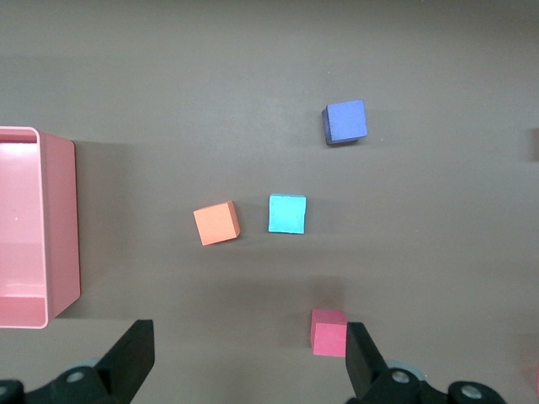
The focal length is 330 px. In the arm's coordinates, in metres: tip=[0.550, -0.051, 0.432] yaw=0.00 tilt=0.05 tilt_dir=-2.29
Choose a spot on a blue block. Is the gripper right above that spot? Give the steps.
Blue block: pixel (287, 208)
Where the gripper would land: (273, 215)
Error right in the picture ≈ 0.025 m
Error up in the picture ≈ 0.011 m
Picture right, in the arm's axes = (cos(yaw), sin(yaw)) = (cos(0.00), sin(0.00)) = (1.000, 0.000)
Picture up, in the arm's axes = (-sin(yaw), cos(yaw)) = (0.000, 1.000)
Move = error right × picture right + error up × picture up = 0.025 × (1.000, 0.000) + 0.011 × (0.000, 1.000) = (0.025, 0.011) m
Goal = tip + move = (0.550, -0.051) + (0.025, 0.011) = (0.575, -0.040) m
Length of the move = √(0.025² + 0.011²) = 0.027 m
Lined up (within 0.02 m)? 0.027 ≥ 0.02, so no
